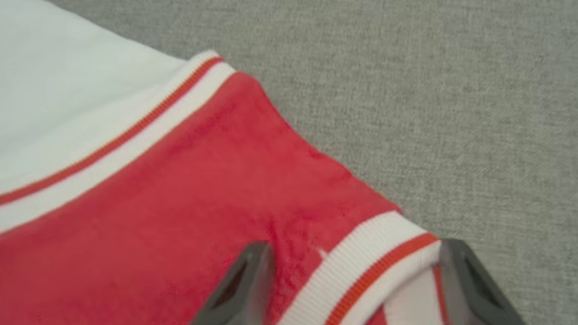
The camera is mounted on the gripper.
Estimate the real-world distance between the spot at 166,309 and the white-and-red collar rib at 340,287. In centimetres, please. 4.1 centimetres
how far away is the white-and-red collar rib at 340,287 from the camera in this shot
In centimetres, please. 9.3 centimetres
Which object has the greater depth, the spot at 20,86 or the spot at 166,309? the spot at 20,86
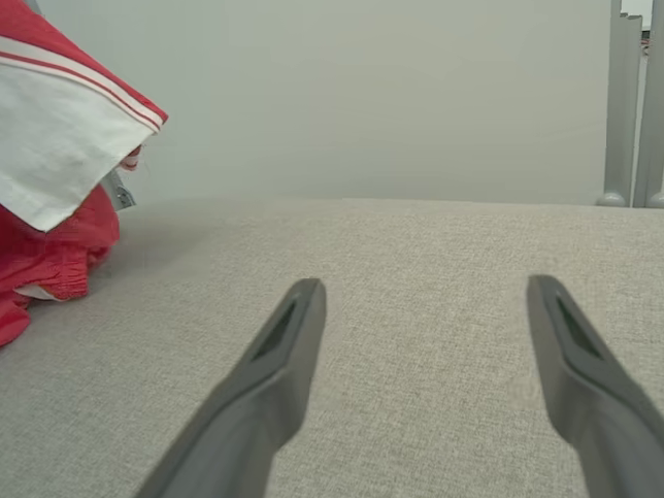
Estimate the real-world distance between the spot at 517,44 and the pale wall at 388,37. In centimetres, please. 17.7 centimetres
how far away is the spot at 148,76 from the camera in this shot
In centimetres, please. 93.8 centimetres
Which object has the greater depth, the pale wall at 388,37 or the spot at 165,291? the pale wall at 388,37
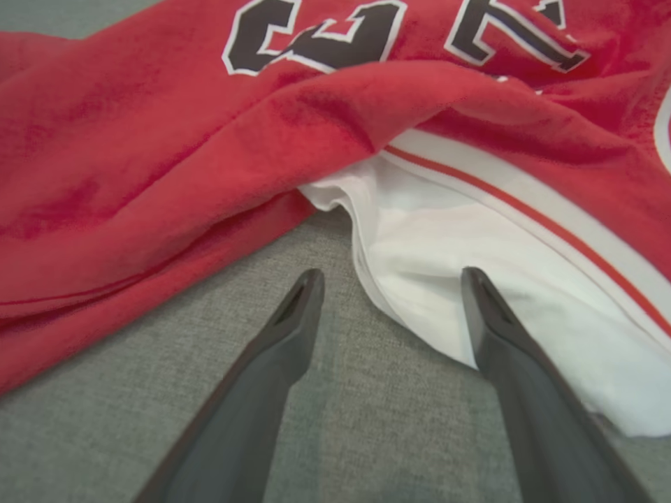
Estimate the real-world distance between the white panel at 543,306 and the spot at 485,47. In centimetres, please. 9.9 centimetres
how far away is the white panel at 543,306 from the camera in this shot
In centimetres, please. 10.2 centimetres
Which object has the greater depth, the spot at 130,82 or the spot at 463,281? the spot at 130,82
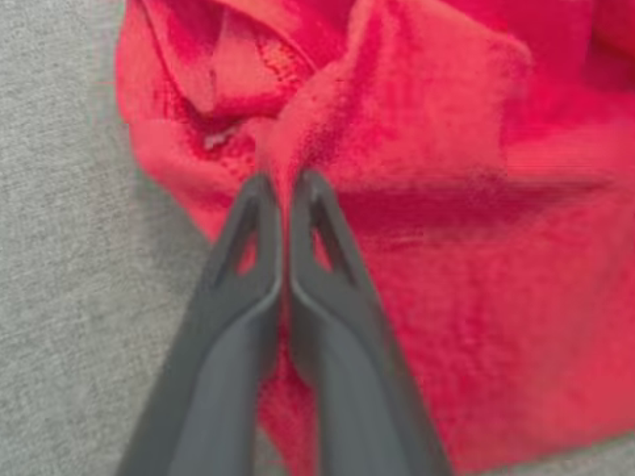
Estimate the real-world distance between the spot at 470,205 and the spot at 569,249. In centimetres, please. 2.2 centimetres
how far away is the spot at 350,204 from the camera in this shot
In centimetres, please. 10.7 centimetres
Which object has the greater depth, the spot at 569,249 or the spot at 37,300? the spot at 37,300
